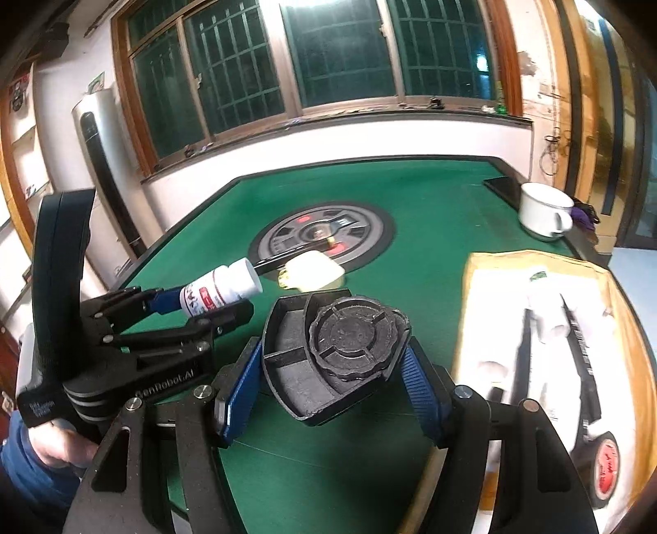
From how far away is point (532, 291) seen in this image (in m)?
0.184

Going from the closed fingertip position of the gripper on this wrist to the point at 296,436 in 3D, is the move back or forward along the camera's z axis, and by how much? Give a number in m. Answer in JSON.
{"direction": "forward", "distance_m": 0.035}

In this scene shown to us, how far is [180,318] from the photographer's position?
29.2cm

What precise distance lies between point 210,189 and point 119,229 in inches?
29.36

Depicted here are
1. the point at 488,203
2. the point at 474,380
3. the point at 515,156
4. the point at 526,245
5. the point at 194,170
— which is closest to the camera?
the point at 474,380

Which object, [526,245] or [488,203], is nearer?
[526,245]

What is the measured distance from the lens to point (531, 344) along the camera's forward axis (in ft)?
0.517

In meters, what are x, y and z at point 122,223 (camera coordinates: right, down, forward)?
(-1.447, -0.381, 1.296)

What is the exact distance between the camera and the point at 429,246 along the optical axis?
31.3 centimetres

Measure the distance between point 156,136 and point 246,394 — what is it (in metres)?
2.229

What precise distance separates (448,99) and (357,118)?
541 millimetres

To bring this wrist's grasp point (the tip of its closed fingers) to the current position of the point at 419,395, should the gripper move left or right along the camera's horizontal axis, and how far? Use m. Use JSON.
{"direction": "right", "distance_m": 0.033}

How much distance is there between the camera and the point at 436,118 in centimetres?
104.8

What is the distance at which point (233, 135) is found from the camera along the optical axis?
1411mm

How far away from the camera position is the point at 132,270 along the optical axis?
0.431m

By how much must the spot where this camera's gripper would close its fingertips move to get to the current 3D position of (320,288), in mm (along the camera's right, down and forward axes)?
(-11, -26, 134)

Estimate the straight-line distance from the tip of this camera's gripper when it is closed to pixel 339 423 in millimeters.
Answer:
82

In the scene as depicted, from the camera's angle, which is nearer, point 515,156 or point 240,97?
point 515,156

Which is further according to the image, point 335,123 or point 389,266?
point 335,123

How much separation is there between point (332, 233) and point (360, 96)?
1.277m

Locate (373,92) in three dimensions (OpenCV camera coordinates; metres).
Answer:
(0.249, -1.058, 1.144)

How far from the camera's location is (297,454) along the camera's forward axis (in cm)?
15.2

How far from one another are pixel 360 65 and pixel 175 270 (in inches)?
57.20

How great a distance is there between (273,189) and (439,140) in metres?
1.029

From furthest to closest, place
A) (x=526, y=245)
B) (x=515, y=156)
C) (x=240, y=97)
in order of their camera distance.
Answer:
1. (x=240, y=97)
2. (x=515, y=156)
3. (x=526, y=245)

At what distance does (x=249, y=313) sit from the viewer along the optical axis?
0.566 ft

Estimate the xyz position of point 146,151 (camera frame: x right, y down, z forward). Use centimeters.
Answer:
(-143.6, -99.2, 141.2)
